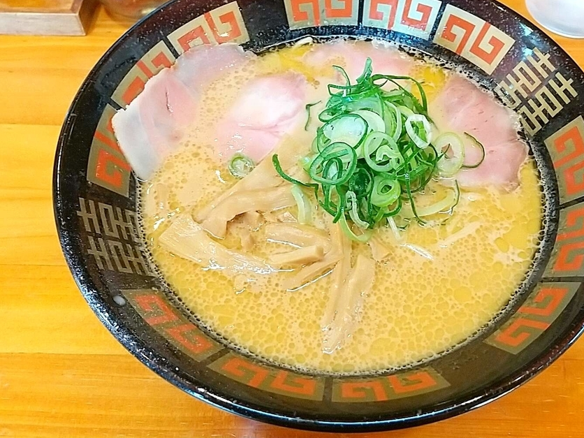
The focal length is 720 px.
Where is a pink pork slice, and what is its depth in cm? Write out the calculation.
Position in the image: (170, 107)
Opposite edges: (126, 158), (223, 45)
Size in pixels = sqrt((223 - 126)^2 + (158 - 45)^2) = 149 px
Actual size: about 5.8 cm
Distance from the camera = focal length * actual size / size in pixels = 720 * 5.8 / 149 = 28.0 cm
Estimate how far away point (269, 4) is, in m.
0.305
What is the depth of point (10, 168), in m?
0.288
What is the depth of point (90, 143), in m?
0.247
